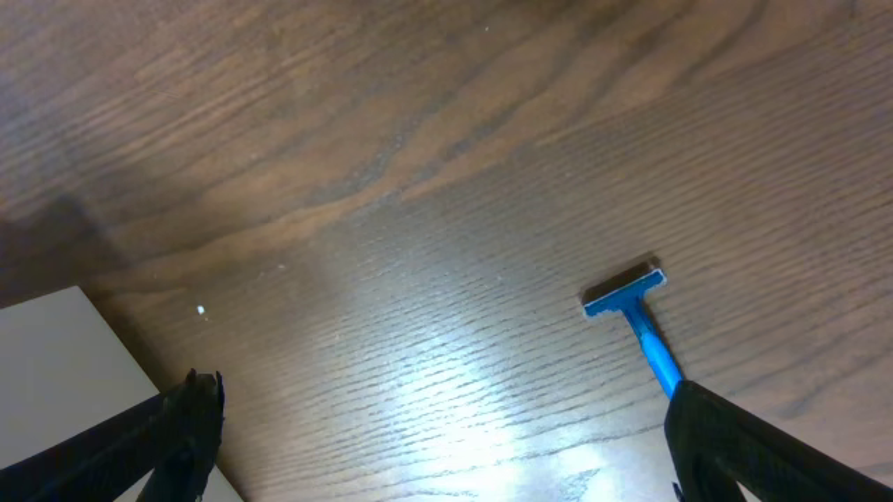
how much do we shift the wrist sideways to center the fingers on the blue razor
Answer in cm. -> right: 8.8 cm
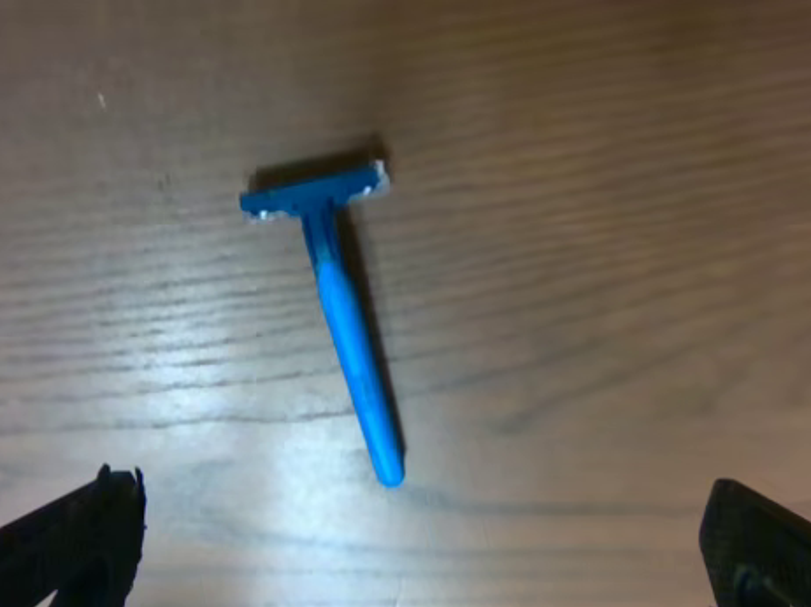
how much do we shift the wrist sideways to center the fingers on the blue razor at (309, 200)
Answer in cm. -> left: 3.2 cm
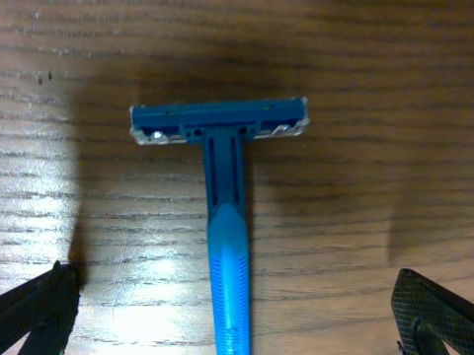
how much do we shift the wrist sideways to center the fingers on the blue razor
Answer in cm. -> left: 0.3 cm
